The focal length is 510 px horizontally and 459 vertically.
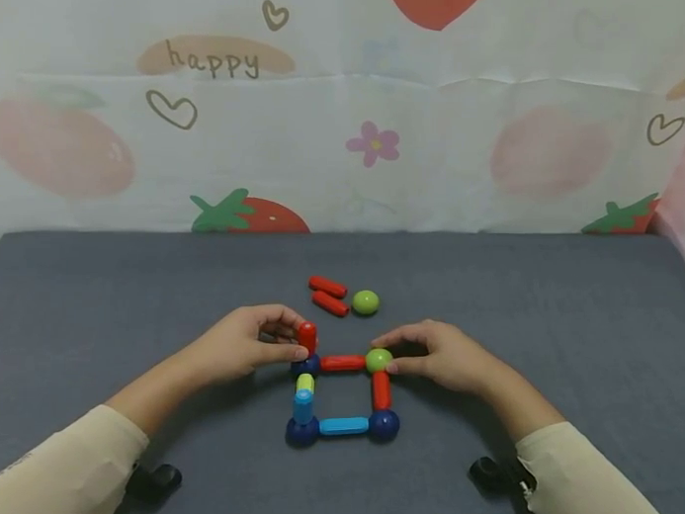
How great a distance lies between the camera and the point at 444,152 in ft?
2.23

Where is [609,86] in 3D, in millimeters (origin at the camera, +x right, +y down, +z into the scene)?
(317, -225, 582)

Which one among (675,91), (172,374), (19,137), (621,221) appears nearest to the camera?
(172,374)

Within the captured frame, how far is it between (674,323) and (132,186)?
2.539 feet

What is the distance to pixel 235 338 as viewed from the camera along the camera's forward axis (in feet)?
1.73

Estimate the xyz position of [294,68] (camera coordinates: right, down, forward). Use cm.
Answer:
(-5.1, -23.0, 58.7)

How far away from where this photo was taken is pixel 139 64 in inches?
22.54

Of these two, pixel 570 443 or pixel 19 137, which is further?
pixel 19 137

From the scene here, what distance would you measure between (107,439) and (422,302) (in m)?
0.41

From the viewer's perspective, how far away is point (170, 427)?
1.808 feet

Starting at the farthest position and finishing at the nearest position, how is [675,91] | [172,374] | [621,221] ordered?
[621,221] → [675,91] → [172,374]

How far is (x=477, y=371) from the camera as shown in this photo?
50.9 cm

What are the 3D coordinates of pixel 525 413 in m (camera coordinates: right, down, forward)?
(0.179, 0.170, 0.472)

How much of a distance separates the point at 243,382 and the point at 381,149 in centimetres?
36.8

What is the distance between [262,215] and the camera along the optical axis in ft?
2.49

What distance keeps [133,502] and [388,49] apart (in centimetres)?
56.9

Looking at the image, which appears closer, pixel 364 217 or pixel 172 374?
pixel 172 374

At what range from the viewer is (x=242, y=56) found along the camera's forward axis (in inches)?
22.25

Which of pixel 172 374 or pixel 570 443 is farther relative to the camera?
pixel 172 374

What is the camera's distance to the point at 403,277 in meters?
0.73

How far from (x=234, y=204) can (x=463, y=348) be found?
1.308 ft

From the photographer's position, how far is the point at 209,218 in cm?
76.3

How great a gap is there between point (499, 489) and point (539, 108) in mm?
493
